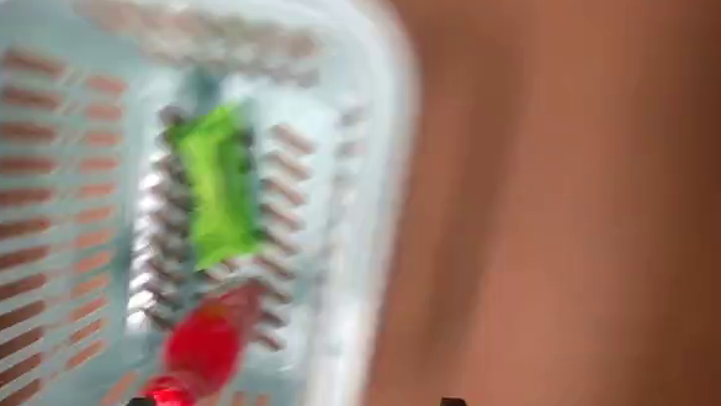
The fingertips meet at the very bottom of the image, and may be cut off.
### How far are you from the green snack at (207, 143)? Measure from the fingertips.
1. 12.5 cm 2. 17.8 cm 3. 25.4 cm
3.

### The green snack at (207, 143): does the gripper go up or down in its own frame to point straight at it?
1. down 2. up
2.

